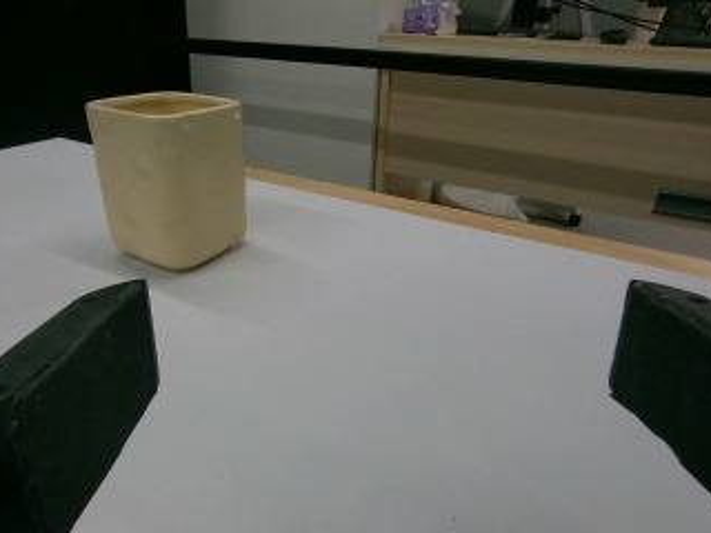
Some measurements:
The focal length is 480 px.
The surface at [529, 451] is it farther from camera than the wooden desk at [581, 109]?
no
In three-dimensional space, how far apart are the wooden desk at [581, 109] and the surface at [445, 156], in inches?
Straight line: 15.5 in.
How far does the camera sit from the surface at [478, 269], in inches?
I'd say 14.3 in.
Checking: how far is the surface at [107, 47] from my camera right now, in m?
About 1.378 m from the camera.
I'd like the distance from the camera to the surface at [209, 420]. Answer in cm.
It's 21.7 cm away.
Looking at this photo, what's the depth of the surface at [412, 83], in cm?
144.1 cm.
